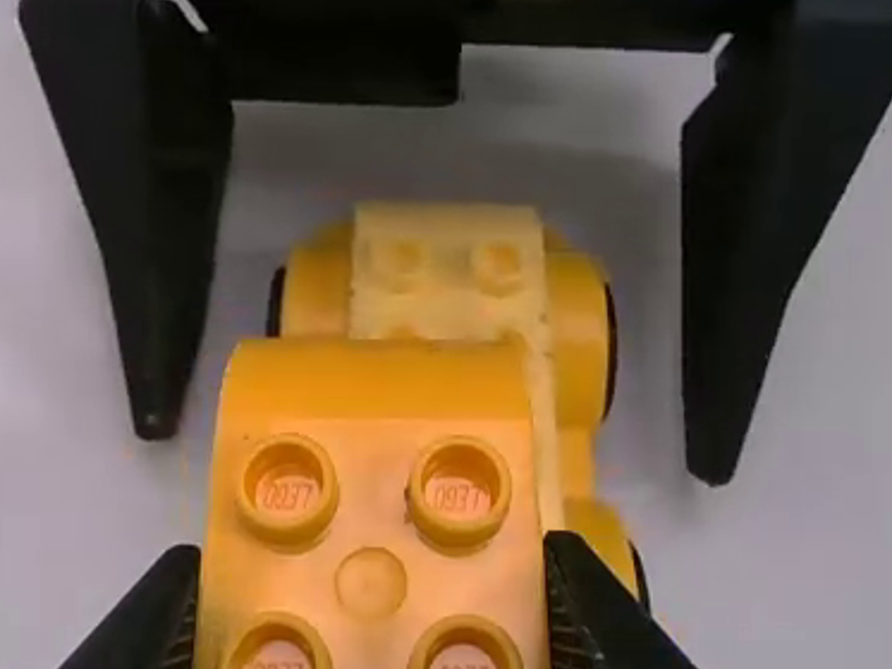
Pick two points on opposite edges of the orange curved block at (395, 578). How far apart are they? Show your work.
Physical size ≈ 3.1 cm
Endpoints: (202, 578), (544, 578)
Size in pixels = 544 - 202 = 342 px
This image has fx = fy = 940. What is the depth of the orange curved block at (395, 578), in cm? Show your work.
Distance = focal length · physical size / size in pixels = 940 · 3.1 / 342 = 8.5 cm
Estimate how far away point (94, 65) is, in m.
0.148
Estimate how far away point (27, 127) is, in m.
0.221
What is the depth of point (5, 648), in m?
0.157
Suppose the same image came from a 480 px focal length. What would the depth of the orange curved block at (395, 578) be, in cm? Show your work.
Distance = focal length · physical size / size in pixels = 480 · 3.1 / 342 = 4.4 cm
